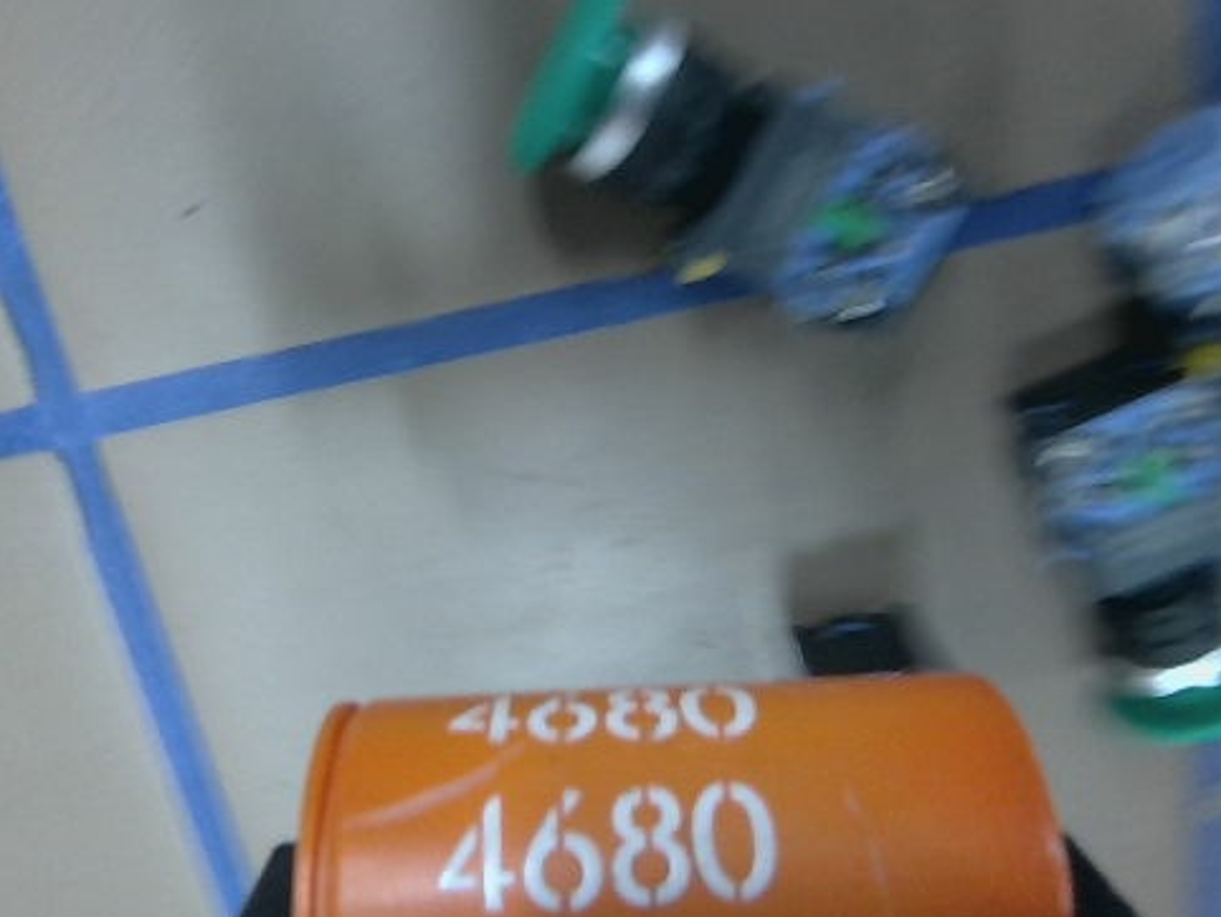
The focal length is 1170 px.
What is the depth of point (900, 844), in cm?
11.3
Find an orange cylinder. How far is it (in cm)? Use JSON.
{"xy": [794, 865], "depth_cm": 11.3}
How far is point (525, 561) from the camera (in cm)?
30.9
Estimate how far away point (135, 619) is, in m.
0.313
